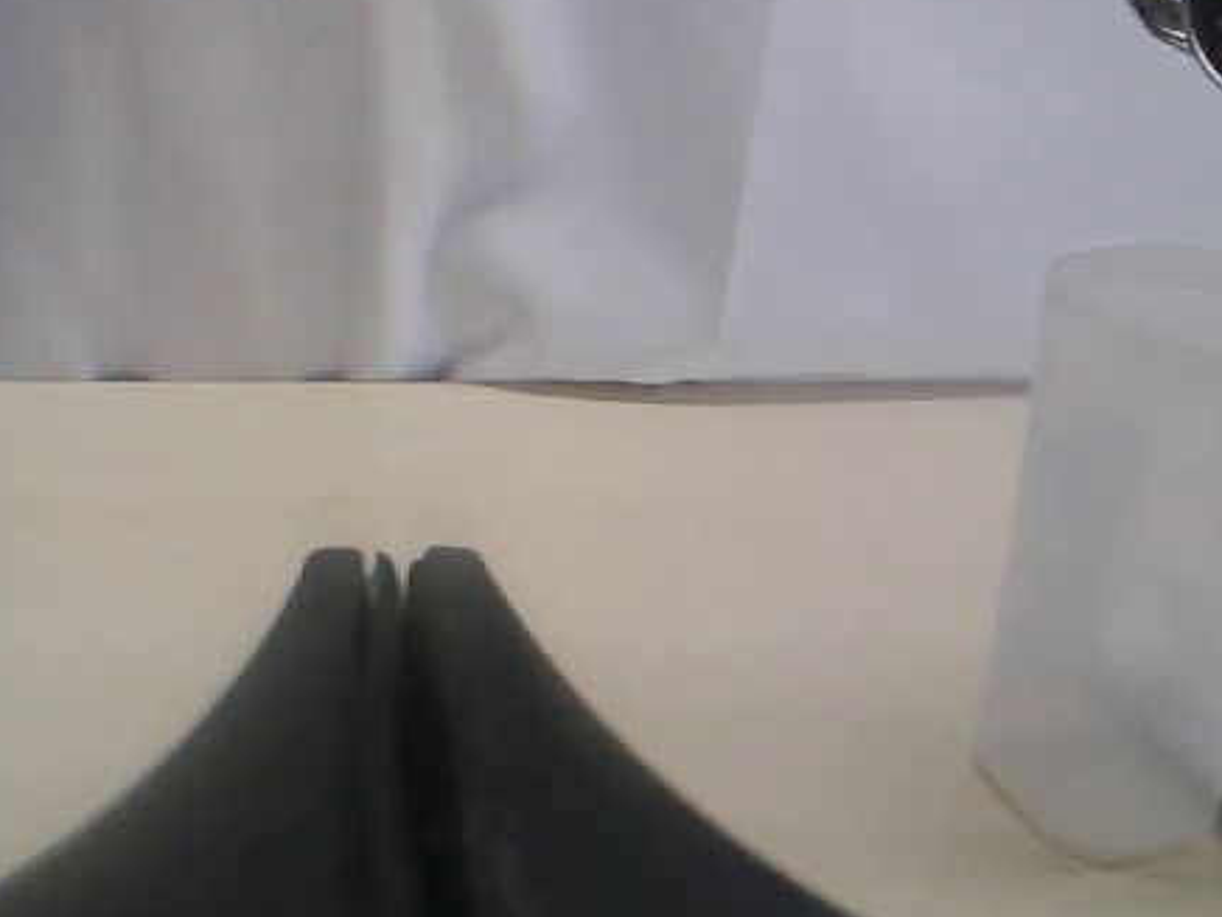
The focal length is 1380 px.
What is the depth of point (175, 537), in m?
0.541
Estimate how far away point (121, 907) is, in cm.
6.2
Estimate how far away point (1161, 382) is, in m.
0.336
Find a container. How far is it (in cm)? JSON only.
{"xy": [1156, 551], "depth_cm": 35.1}
